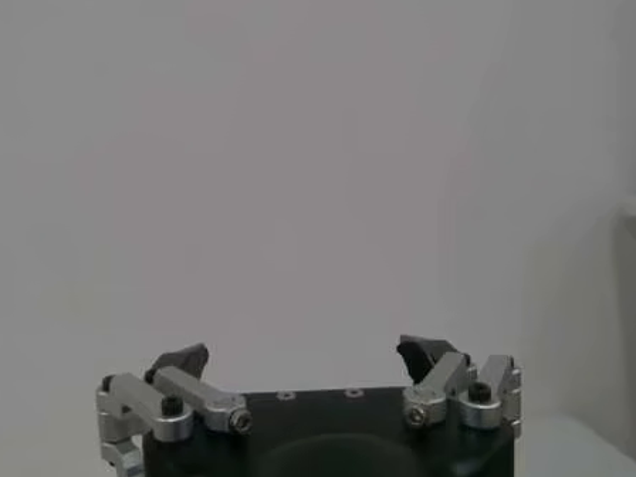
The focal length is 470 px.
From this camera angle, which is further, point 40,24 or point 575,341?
point 575,341

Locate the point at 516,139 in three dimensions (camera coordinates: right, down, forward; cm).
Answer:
(19.3, -9.7, 47.5)

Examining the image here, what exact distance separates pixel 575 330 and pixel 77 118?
0.559 m

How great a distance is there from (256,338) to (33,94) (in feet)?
1.124

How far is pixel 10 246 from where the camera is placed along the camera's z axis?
472mm

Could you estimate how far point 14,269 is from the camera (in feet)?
1.560

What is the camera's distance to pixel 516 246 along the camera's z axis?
19.34 inches

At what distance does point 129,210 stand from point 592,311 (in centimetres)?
49.1

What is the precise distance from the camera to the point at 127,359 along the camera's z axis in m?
0.495

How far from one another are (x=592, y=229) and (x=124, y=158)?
48.0 cm

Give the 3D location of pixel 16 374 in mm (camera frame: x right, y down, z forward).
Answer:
(-338, 152, 493)

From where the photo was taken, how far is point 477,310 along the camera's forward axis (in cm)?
50.0

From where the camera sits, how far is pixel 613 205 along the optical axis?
48.8 centimetres

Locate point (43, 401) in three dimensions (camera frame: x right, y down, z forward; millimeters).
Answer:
(-308, 182, 495)

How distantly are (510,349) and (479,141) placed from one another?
0.720 ft

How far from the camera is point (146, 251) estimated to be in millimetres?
478

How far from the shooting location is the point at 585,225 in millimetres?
491

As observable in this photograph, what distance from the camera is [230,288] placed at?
48.6 centimetres

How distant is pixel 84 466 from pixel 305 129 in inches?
17.52
